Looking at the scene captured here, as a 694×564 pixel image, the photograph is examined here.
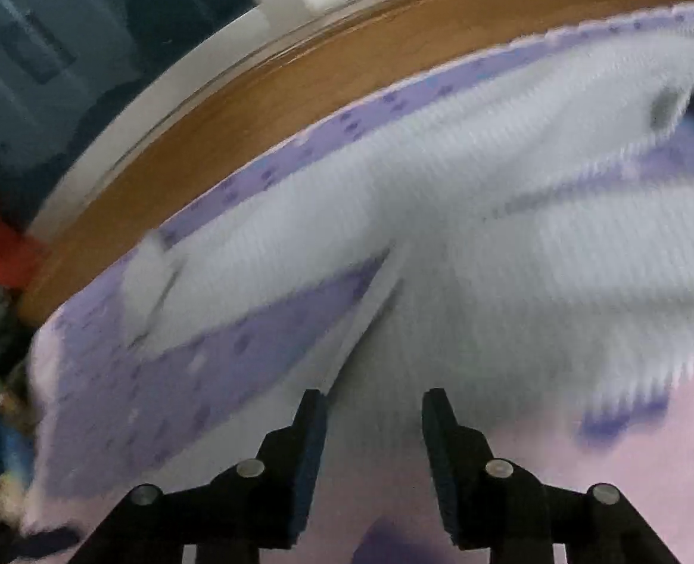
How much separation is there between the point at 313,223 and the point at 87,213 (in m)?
0.303

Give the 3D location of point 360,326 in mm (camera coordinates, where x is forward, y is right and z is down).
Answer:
(189, 7, 23)

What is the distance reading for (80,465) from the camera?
0.860 feet

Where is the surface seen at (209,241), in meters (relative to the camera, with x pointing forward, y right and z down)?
(0.278, -0.109, -0.033)

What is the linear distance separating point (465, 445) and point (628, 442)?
0.250 feet

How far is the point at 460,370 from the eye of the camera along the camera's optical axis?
15.0 cm

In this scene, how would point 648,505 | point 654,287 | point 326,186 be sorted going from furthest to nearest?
point 326,186 → point 654,287 → point 648,505

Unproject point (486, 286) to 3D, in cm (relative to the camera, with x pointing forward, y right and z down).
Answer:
(16.5, 6.6, 0.2)

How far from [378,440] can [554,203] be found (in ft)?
0.484

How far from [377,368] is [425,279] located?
51mm

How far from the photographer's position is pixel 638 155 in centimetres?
15.0

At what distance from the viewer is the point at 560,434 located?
113 mm

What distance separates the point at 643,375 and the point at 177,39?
1.653 feet

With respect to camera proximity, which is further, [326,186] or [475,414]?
[326,186]

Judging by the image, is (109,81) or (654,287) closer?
(654,287)

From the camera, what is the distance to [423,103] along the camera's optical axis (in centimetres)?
26.1

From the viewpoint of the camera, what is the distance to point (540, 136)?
188mm

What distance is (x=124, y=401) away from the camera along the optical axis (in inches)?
10.48

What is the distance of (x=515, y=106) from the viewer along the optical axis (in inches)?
8.00

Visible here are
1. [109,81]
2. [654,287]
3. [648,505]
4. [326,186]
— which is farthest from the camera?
[109,81]

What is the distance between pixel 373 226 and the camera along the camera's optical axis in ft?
0.710

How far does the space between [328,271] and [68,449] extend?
1.184ft

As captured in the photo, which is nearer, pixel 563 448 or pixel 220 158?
pixel 563 448
